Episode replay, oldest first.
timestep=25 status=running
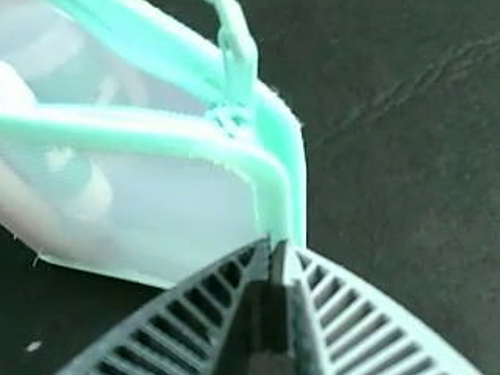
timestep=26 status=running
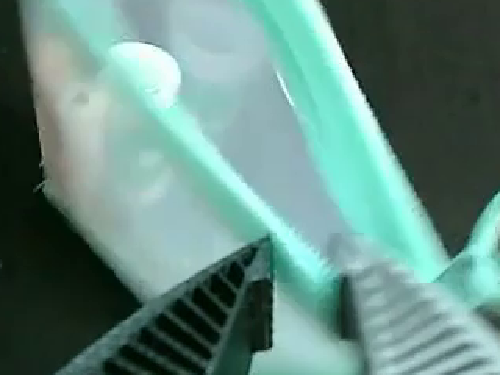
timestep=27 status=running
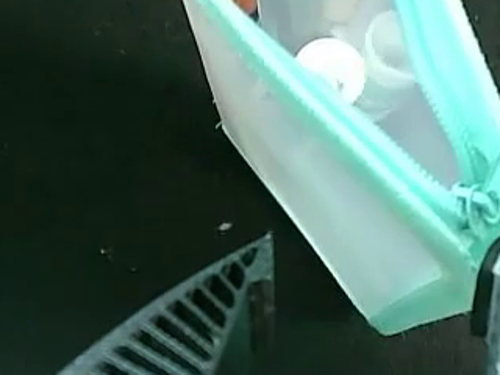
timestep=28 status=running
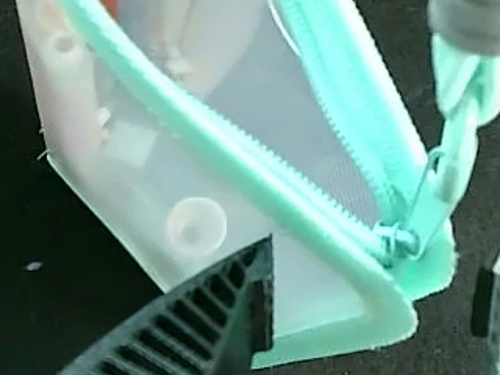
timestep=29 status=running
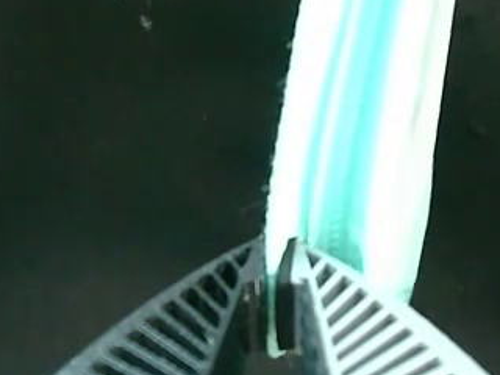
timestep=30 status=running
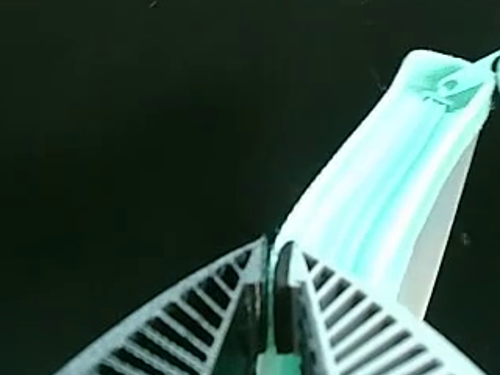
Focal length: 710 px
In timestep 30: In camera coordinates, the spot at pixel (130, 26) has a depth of 41.7 cm.
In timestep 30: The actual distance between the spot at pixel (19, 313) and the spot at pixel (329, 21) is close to 22.3 cm.
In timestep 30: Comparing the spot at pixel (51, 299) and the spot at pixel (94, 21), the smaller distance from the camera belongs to the spot at pixel (51, 299).
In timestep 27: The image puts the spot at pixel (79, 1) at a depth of 33.9 cm.
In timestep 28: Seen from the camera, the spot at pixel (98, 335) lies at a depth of 30.2 cm.
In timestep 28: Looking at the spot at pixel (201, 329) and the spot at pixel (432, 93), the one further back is the spot at pixel (432, 93).
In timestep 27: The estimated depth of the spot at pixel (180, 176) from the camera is 32.6 cm.
